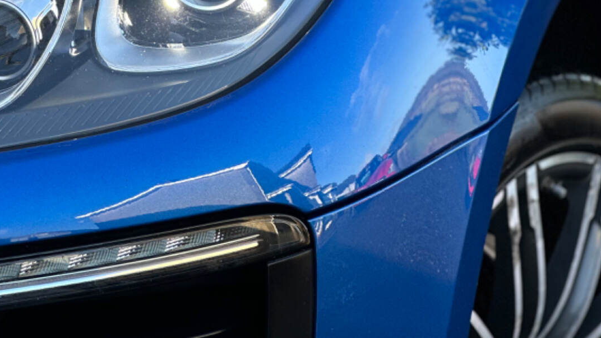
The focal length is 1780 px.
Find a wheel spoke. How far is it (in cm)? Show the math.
Position in the image: (573, 241)
Endpoints: (547, 336), (596, 157)
Size in the image = √((596 - 547)² + (336 - 157)²) = 186 px
True size ≈ 20.5 cm
Depth = focal length × true size / size in the image = 1780 × 20.5 / 186 = 196.2 cm
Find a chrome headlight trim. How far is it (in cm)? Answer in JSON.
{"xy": [200, 54], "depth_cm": 163.9}
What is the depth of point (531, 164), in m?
1.82
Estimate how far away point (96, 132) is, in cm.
158.4
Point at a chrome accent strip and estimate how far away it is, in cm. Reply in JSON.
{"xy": [46, 280], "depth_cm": 156.1}
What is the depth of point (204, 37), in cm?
165.4
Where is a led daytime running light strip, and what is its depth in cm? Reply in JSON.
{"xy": [83, 267], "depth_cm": 156.2}
